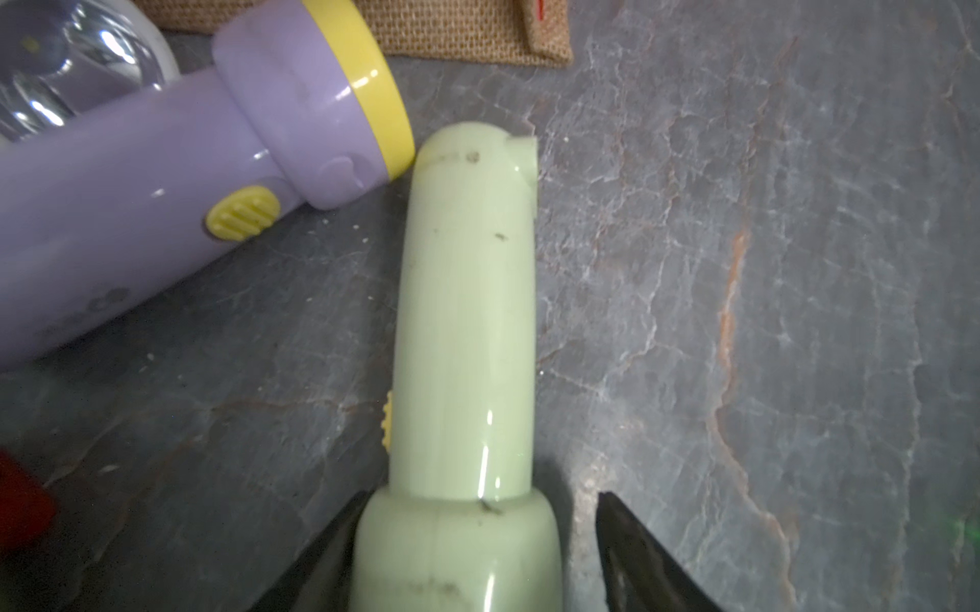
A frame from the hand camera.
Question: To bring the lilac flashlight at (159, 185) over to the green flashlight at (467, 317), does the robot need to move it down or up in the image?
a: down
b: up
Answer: a: down

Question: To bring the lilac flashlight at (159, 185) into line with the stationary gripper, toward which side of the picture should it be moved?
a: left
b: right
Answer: b: right

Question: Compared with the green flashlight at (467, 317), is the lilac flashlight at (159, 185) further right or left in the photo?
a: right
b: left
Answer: b: left

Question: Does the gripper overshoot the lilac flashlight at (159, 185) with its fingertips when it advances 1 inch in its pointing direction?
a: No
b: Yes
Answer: b: Yes

